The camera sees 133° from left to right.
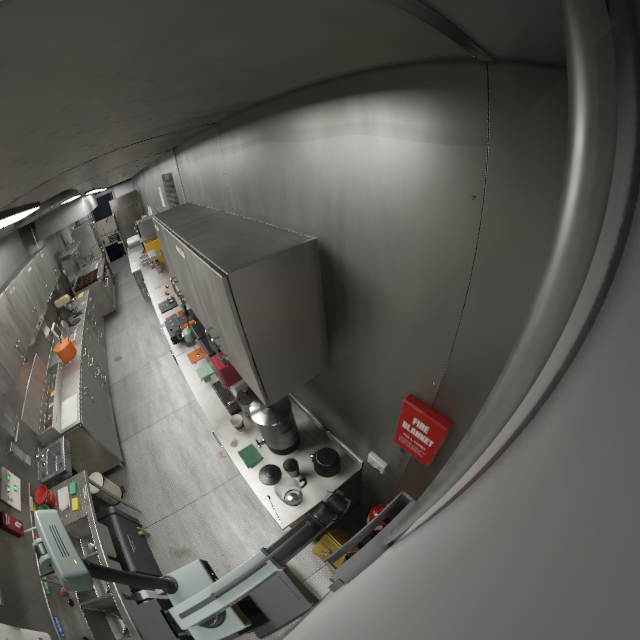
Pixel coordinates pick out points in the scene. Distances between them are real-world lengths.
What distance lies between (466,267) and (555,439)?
497 mm

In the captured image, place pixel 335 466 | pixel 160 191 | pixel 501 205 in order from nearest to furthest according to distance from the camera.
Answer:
pixel 501 205 → pixel 335 466 → pixel 160 191

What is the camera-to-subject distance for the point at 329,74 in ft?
1.505

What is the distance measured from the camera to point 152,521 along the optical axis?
1.831m

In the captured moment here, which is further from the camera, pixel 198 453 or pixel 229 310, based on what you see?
pixel 198 453

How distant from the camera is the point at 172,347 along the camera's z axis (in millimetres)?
2537

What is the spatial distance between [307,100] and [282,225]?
0.486m

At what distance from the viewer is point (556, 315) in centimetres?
11.4

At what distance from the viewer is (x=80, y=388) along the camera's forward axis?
83.79 inches

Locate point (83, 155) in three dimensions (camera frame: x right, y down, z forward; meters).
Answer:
(-0.816, -0.568, 0.576)

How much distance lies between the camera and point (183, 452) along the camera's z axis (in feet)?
8.218

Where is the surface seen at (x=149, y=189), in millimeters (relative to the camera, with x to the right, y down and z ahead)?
(-2965, -2269, 3781)

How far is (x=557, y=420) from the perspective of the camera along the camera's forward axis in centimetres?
9.4

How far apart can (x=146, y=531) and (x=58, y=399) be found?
163.4cm

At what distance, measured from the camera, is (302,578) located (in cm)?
150.7

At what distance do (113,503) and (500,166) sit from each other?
365.4 cm

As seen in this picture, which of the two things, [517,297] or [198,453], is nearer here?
[517,297]

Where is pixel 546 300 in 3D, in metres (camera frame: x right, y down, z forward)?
(0.125, -0.011, 0.116)

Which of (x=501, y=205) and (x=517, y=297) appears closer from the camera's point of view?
(x=501, y=205)

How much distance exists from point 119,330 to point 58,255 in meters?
2.491

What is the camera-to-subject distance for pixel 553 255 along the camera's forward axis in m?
0.105

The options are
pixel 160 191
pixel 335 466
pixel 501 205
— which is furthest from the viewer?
pixel 160 191

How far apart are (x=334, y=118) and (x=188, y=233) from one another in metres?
0.840
